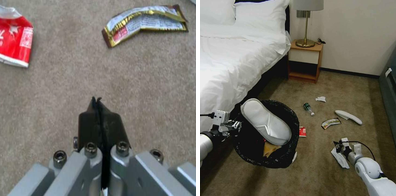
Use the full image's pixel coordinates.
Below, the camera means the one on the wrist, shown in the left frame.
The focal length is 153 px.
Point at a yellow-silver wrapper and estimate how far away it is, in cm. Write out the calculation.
Pixel: (145, 22)
Endpoints: (102, 32), (182, 15)
Size in pixels = sqrt((182 - 102)**2 + (32 - 15)**2) = 82 px
Real size ~ 19.0 cm
Depth = focal length * real size / size in pixels = 153 * 19.0 / 82 = 35.5 cm
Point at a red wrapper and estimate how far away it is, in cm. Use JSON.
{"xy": [4, 36], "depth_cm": 34.6}
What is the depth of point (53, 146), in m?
0.27
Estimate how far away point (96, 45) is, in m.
0.34
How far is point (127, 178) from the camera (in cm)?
8.9
